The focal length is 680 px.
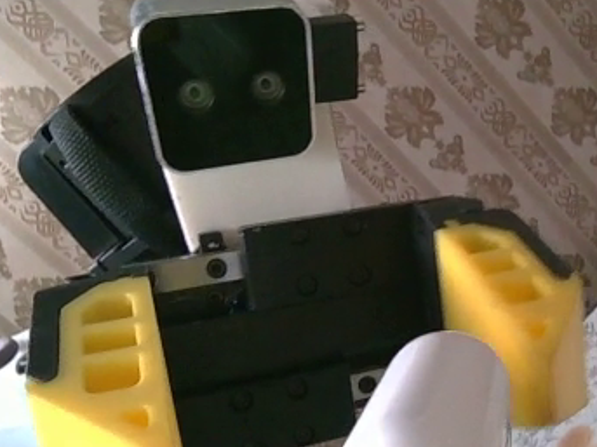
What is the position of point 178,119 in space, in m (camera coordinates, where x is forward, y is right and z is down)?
(0.189, -0.031, -0.027)

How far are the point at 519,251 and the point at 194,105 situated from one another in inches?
3.70

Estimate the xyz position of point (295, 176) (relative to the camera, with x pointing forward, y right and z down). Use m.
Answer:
(0.209, 0.000, -0.014)

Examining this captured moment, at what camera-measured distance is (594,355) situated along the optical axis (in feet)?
2.152

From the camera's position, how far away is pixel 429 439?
0.257 ft

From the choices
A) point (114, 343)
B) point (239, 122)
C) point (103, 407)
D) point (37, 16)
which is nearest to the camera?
point (103, 407)

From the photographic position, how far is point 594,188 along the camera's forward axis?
77.7 centimetres

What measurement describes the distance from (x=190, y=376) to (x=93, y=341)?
4.1 cm

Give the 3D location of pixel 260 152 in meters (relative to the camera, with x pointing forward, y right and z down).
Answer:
(0.197, -0.010, -0.020)

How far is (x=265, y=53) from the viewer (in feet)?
0.602

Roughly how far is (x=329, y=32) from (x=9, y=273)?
65.5cm

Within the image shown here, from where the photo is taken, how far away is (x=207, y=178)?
205 mm

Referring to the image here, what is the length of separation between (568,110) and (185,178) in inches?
26.36

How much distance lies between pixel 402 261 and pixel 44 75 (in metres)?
0.624

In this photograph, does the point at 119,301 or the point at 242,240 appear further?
the point at 242,240

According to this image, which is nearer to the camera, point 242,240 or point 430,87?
point 242,240

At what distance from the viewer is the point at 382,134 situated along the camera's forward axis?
0.760 metres

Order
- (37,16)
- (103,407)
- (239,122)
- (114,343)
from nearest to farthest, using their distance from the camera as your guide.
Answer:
1. (103,407)
2. (114,343)
3. (239,122)
4. (37,16)

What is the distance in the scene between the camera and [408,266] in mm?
203

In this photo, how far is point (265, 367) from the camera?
0.642 feet

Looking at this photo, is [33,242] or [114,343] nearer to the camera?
[114,343]

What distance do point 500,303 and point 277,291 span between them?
0.224 feet

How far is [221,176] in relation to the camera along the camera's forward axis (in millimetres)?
205
